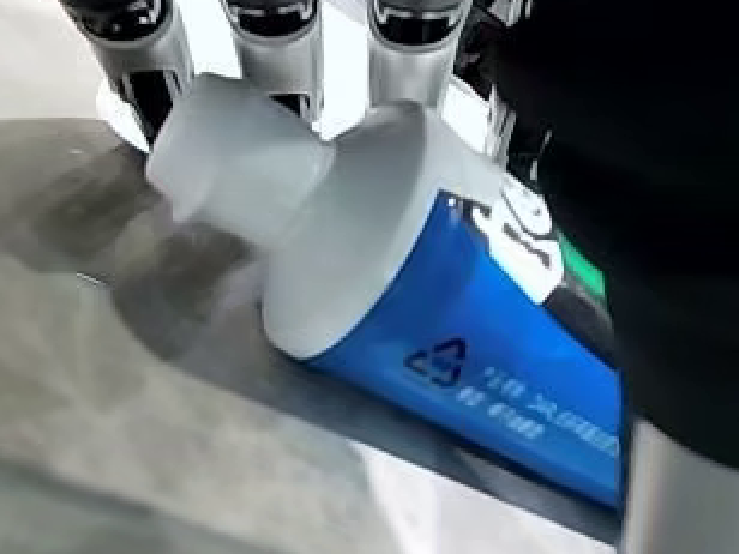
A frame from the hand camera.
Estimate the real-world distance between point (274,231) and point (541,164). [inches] 2.1in.
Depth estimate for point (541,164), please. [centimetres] 7.0cm.
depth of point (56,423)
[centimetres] 9.2cm.
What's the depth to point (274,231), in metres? 0.113m.
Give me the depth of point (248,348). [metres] 0.125m.
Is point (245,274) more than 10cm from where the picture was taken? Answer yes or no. Yes.
